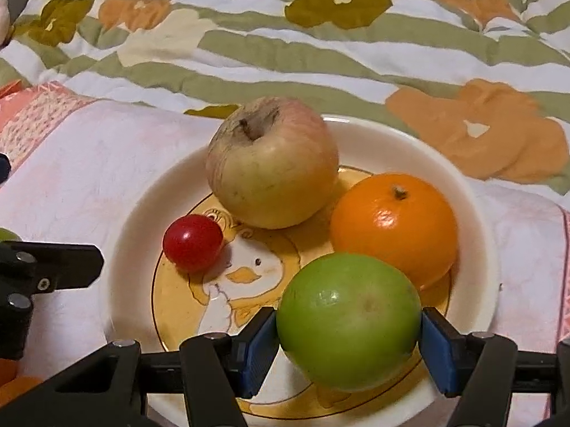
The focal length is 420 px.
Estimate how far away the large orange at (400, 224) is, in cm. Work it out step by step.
Real size ≈ 6.0 cm
Endpoints: (341, 197), (457, 251)
Size in the image = √((457 − 341)² + (251 − 197)²) = 128 px
Depth = focal length × real size / size in the image = 420 × 6.0 / 128 = 19.7 cm
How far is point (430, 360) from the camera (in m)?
0.12
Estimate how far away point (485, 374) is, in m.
0.08
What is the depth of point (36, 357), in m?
0.19
